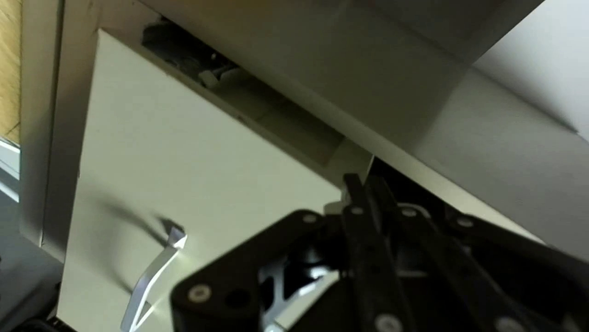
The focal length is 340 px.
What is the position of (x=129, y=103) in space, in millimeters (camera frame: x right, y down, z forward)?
(-106, -39, 214)

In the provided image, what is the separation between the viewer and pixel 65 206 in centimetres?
39.0

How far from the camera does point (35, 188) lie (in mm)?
394

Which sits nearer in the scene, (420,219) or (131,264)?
(420,219)

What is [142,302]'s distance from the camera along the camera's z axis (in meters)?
0.263

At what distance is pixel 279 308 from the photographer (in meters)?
0.109

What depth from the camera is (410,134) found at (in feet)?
0.814

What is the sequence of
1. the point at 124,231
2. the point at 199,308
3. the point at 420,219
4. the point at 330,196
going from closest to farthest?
the point at 199,308 → the point at 420,219 → the point at 330,196 → the point at 124,231

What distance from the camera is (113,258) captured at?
299 millimetres

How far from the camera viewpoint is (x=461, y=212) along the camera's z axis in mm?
234

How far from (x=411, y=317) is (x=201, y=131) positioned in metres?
0.169

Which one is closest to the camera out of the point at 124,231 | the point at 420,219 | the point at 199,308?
the point at 199,308

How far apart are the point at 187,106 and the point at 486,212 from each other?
0.677 ft

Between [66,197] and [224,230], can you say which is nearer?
[224,230]

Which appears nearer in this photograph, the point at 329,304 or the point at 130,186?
the point at 329,304

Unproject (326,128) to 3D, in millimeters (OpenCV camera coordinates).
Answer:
(21, -27, 245)

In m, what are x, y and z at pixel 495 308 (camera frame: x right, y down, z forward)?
(0.043, 0.031, 0.073)

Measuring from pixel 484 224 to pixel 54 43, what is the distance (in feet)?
1.123

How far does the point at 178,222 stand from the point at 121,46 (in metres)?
0.124

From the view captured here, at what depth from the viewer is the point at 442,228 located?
0.394ft

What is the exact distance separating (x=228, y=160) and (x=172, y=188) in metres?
0.054

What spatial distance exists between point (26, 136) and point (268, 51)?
0.289 m

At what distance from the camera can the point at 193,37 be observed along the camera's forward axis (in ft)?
0.823
